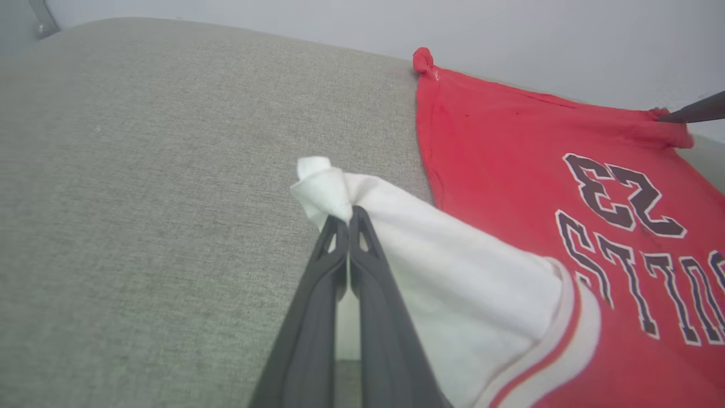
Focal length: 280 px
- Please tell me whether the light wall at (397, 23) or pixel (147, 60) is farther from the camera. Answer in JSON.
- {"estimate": "light wall at (397, 23)"}
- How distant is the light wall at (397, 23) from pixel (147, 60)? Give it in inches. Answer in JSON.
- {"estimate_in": 16.2}
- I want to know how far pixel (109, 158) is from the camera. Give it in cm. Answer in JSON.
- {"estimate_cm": 17.1}
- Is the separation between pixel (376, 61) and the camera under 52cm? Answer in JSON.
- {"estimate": true}
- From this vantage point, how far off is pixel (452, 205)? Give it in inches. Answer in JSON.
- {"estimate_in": 7.4}
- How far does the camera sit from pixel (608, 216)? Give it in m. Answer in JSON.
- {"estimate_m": 0.209}
